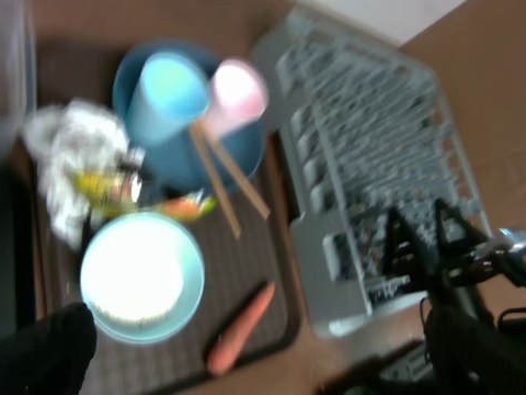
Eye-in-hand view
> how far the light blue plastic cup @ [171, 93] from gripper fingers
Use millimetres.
361mm in a straight line.
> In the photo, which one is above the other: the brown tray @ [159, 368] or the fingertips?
The fingertips appear above the brown tray @ [159, 368] in the photo.
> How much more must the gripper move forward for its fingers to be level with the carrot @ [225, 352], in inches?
8.0in forward.
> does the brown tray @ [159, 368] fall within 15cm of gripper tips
no
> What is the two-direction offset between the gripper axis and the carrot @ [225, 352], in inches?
It's 1.5in to the left and 9.8in down.
